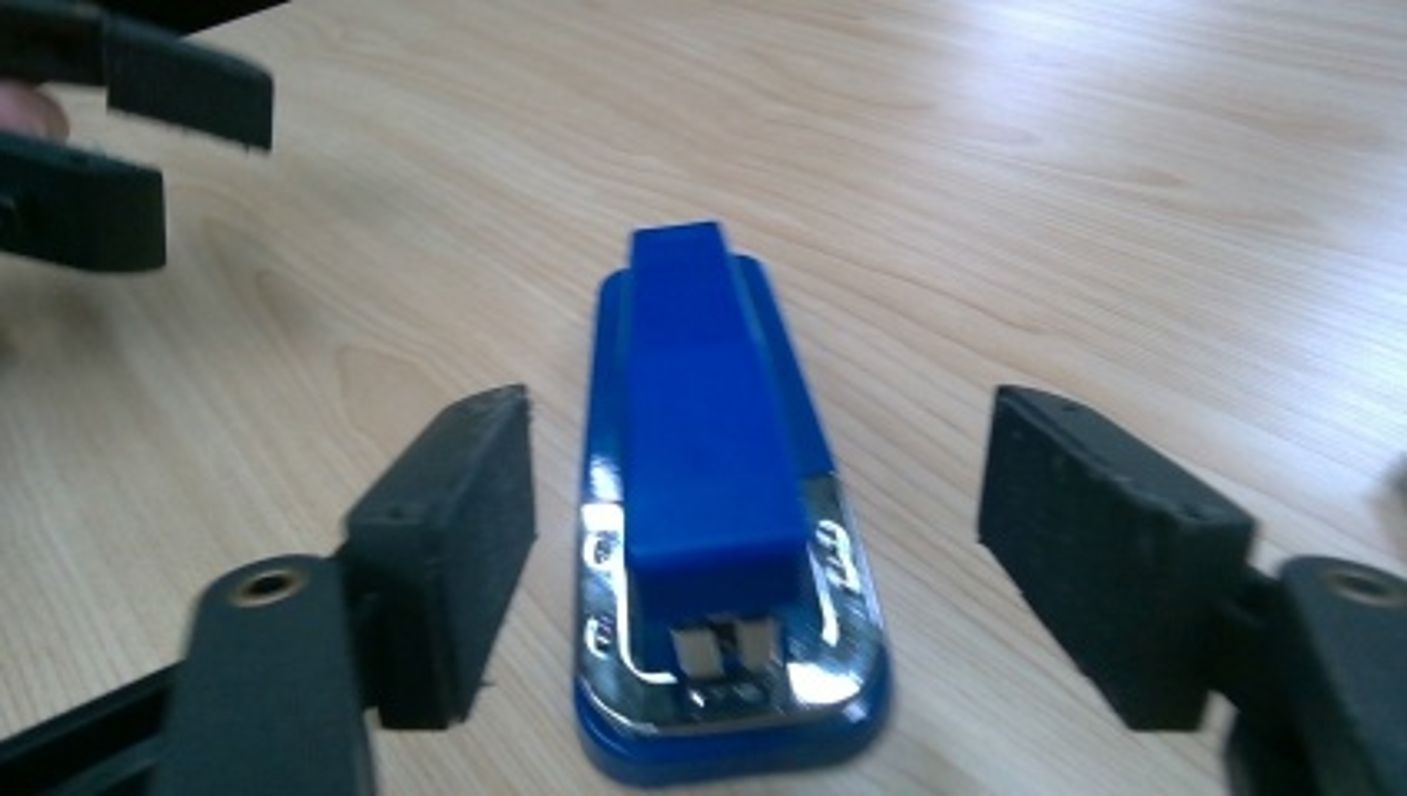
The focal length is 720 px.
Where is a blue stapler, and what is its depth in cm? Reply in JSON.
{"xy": [715, 399], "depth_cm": 10.6}
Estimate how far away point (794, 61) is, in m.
0.319
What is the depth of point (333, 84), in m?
0.342
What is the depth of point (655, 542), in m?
0.088
